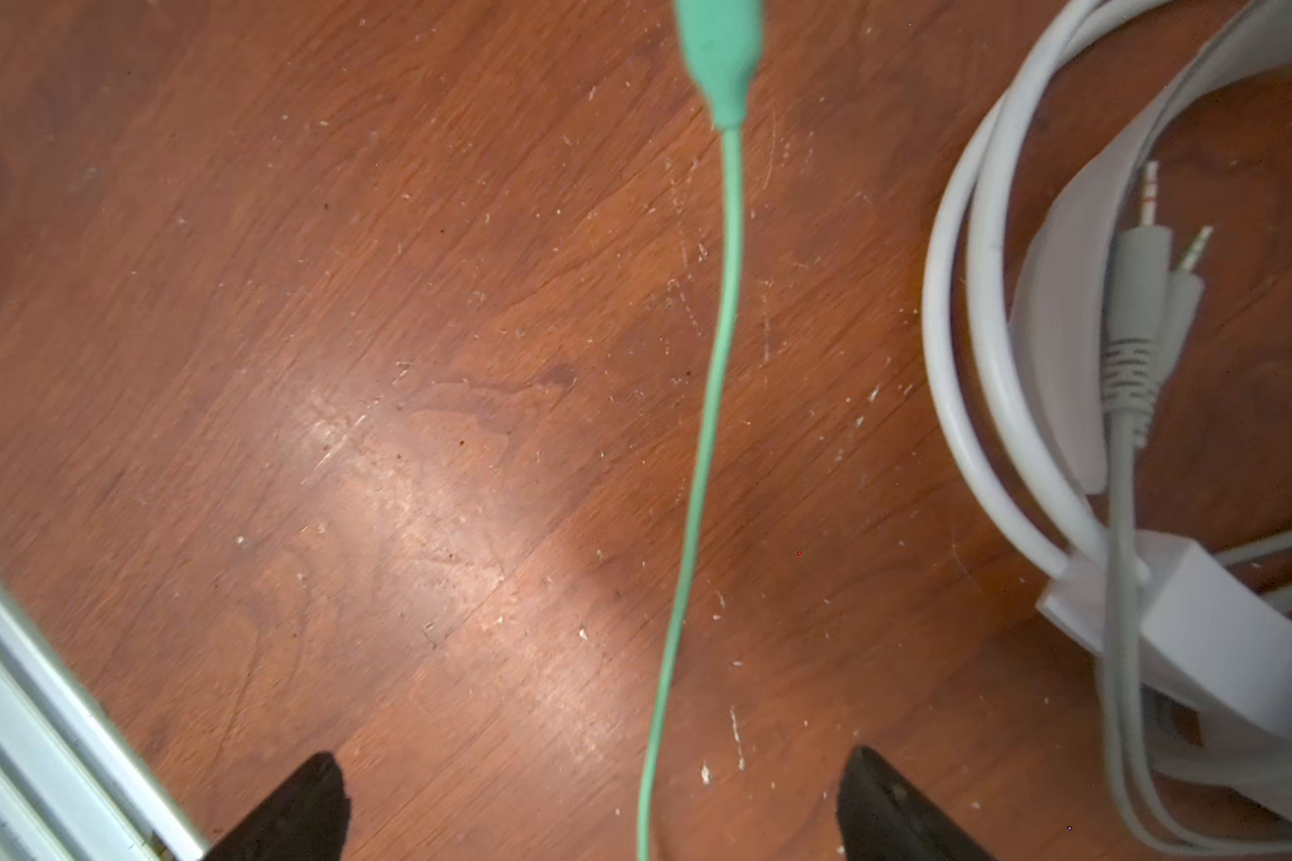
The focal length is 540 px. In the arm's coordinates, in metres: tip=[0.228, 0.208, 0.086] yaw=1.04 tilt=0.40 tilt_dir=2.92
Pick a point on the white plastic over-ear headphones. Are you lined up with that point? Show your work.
White plastic over-ear headphones: pixel (1193, 642)
Spot straight below the gripper: (615, 615)
Gap right in the image: about 0.114 m
Gap up in the image: about 0.018 m, ignoring height (the point only appears below the landing spot because of the viewpoint)
Image right, in the arm's axes = (cos(yaw), sin(yaw)) = (cos(1.04), sin(1.04)) = (0.506, 0.862)
Image up, in the arm's axes = (-sin(yaw), cos(yaw)) = (-0.862, 0.506)
Move = gap right * image right + gap up * image up = 0.114 * (0.506, 0.862) + 0.018 * (-0.862, 0.506) = (0.042, 0.107) m
New position = tip + move = (0.228, 0.208) + (0.042, 0.107) = (0.270, 0.315) m
Distance to move = sqrt(0.042^2 + 0.107^2) = 0.115 m
Lined up (within 0.02 m)? 0.115 >= 0.02, so no
